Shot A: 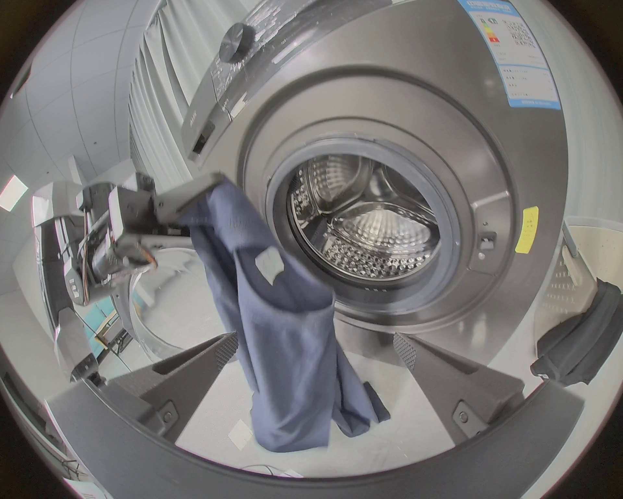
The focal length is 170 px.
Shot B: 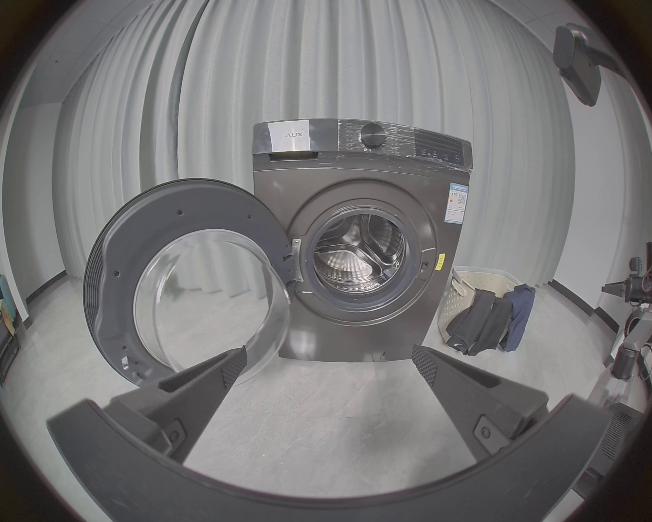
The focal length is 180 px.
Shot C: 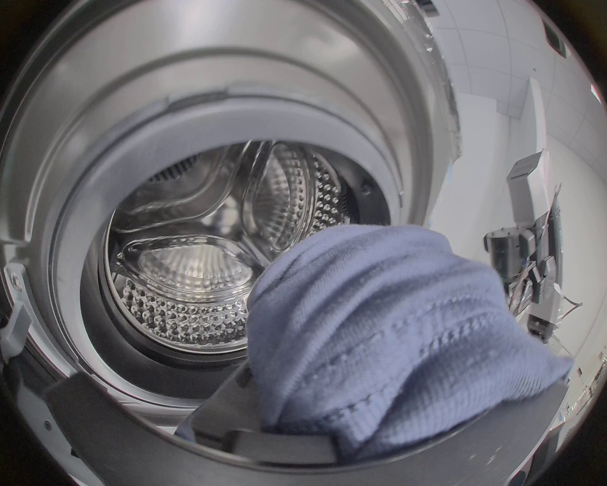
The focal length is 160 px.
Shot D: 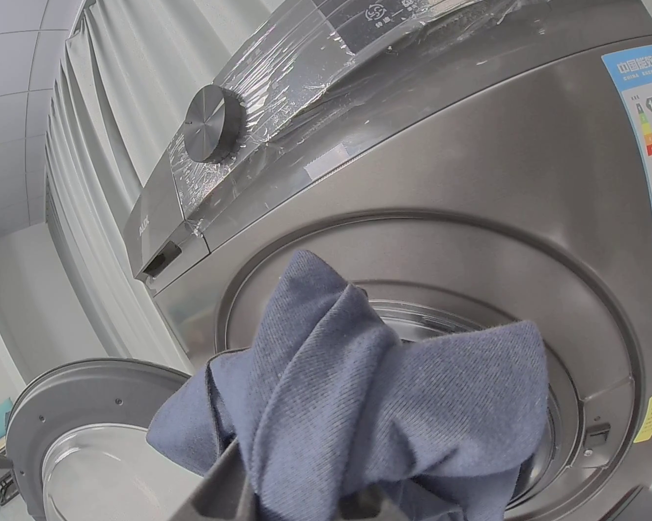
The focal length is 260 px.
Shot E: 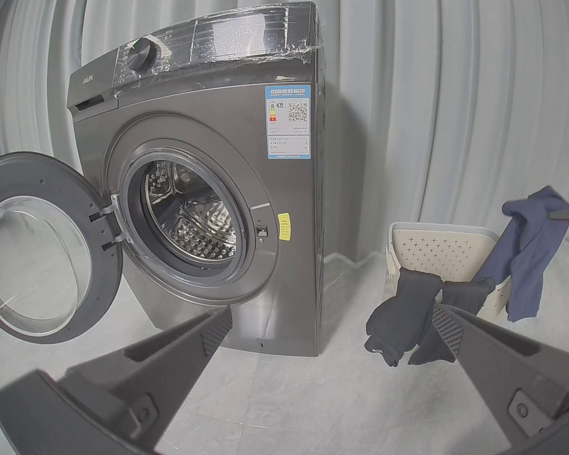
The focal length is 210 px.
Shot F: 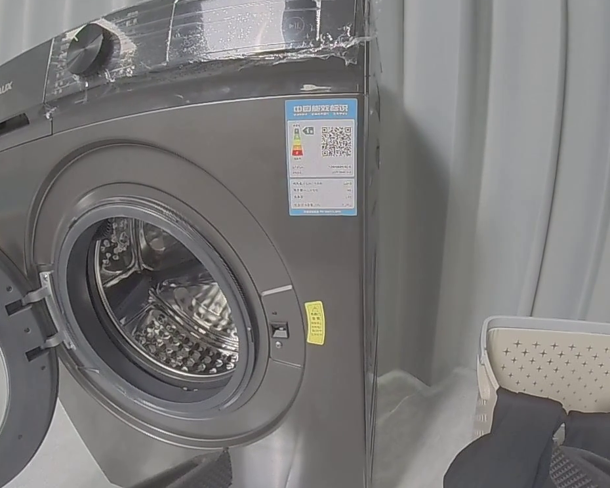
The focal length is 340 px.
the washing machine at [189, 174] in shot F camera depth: 36.2 cm
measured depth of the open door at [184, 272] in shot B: 23.3 cm
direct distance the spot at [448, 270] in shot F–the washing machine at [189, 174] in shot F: 64.5 cm
